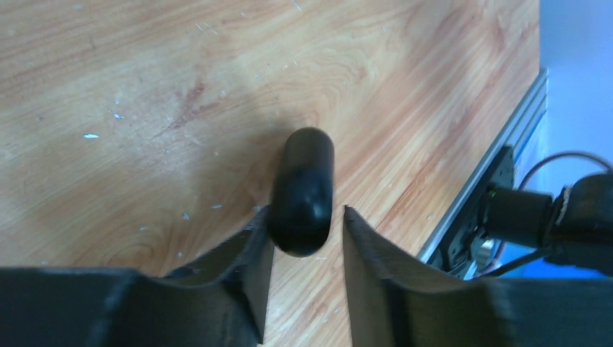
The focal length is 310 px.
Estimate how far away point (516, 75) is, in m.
0.403
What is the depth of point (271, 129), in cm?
15.3
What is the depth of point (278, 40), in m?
0.149
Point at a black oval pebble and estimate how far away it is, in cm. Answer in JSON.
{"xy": [303, 184], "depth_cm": 11.3}
